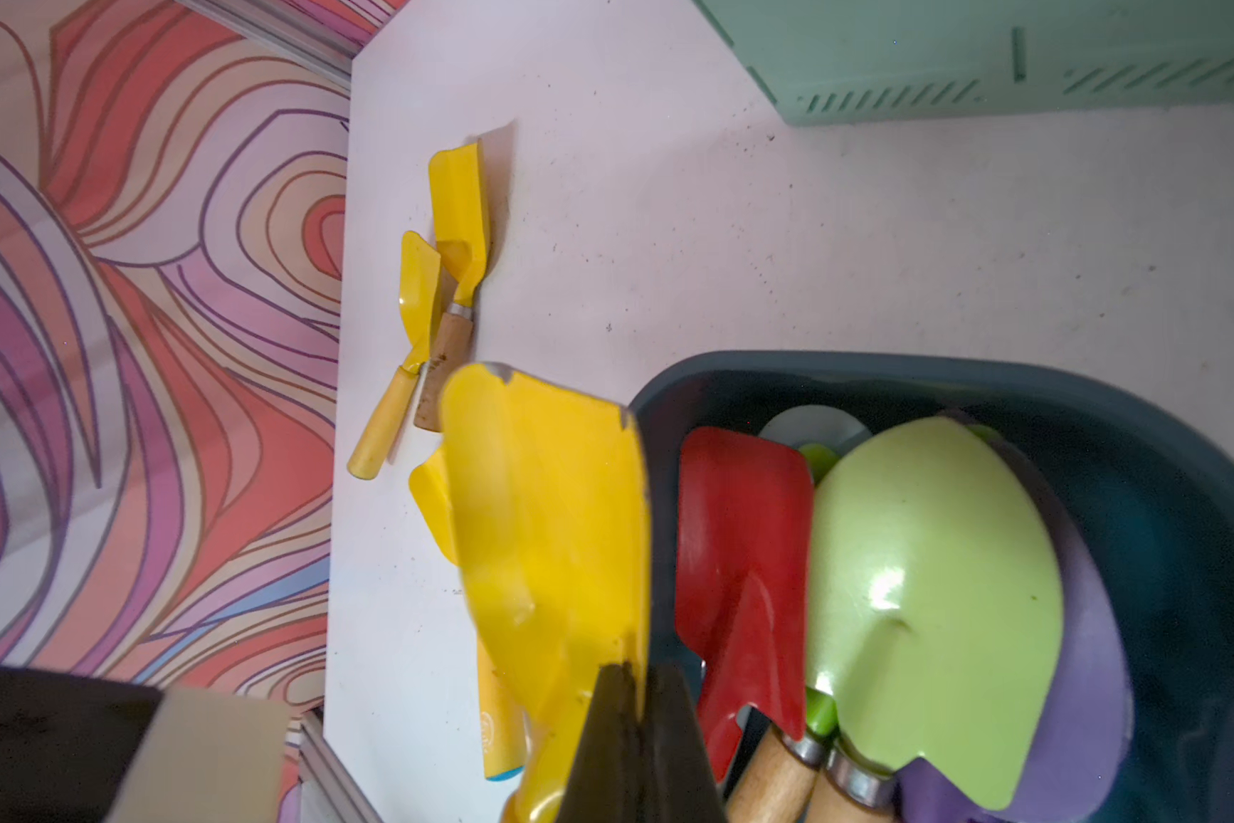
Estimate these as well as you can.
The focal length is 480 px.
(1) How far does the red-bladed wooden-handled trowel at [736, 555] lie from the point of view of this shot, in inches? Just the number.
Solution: 7.1
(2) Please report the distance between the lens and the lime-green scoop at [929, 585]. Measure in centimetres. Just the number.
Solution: 13.7
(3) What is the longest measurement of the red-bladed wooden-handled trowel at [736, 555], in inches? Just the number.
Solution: 4.3
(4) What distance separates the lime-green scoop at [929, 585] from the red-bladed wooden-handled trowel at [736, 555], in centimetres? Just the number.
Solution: 6.4
